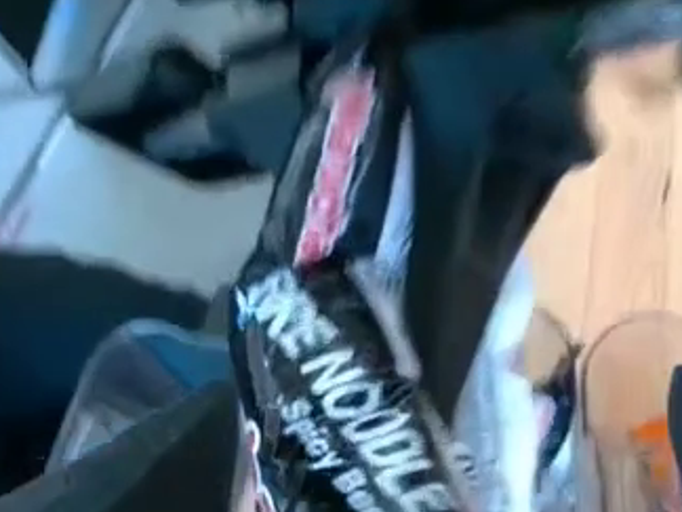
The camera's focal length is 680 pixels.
Query: Find the real distance, not the image one, between pixel column 605, row 222 and the dark packet at column 363, row 445. [m] Reply in plain English.
Result: They're about 0.38 meters apart.
Query: Measured from the camera, is pixel column 634, row 327 farther than pixel column 371, row 432? Return a boolean.
Result: True
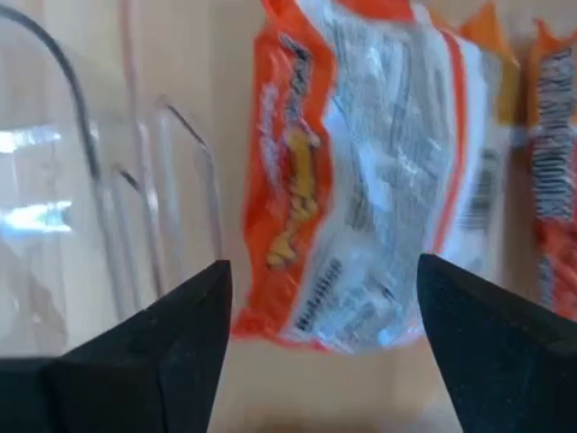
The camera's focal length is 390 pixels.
Query: Find the real distance, not the image one, between pixel column 158, row 83 and pixel column 481, row 330. [m] Reply in plain English.
Result: They're about 0.18 meters apart.
